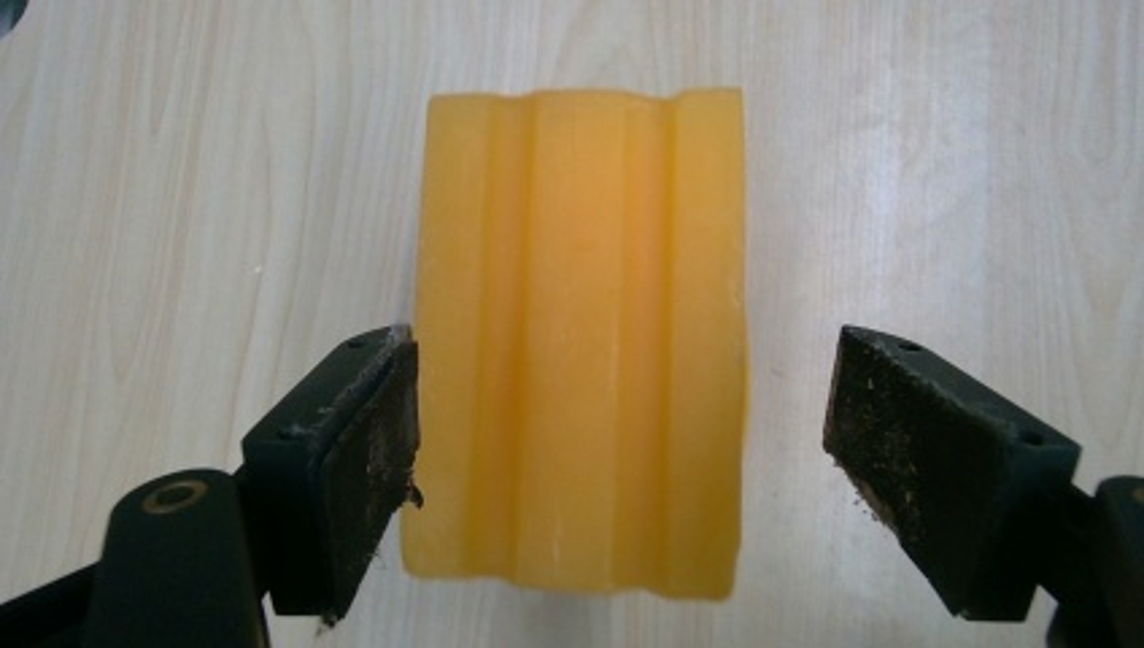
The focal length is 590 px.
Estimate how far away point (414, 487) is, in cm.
11.9
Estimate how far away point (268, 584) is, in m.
0.07
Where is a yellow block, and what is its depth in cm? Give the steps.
Location: (581, 333)
Edge pixels: (567, 591), (591, 92)
Apparent size = √((591 − 567)² + (591 − 92)²) = 500 px
True size ≈ 10.3 cm
Distance = focal length × true size / apparent size = 590 × 10.3 / 500 = 12.2 cm
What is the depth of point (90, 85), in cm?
24.1
